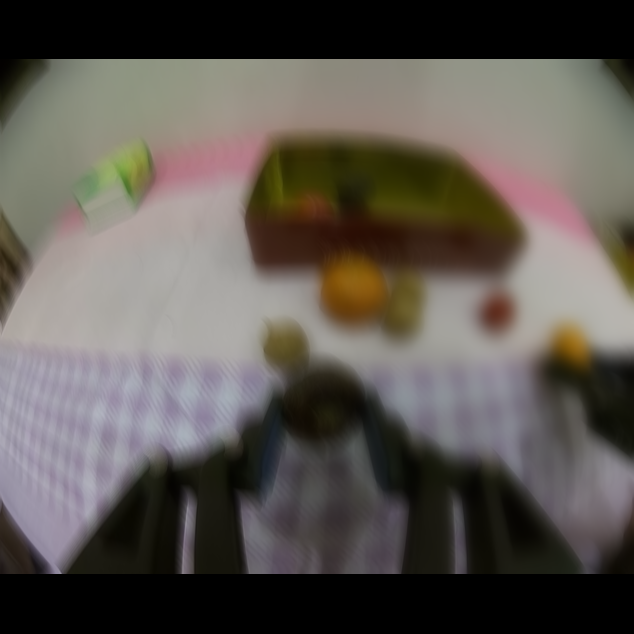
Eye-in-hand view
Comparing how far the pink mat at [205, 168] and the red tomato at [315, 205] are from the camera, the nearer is the red tomato.
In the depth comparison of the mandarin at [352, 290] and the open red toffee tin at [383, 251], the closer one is the mandarin.
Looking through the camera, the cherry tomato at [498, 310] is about 15.0 centimetres away.
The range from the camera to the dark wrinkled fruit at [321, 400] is 10.2 centimetres.
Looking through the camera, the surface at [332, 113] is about 33.1 centimetres away.
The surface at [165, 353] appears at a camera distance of 15.2 centimetres.
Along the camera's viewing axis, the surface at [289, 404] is 10.2 centimetres out.
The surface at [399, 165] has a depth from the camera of 27.5 centimetres.
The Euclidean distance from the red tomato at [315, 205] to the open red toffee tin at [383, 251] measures 7.2 centimetres.
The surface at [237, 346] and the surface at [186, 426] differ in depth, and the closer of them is the surface at [186, 426].
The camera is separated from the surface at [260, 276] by 18.9 centimetres.
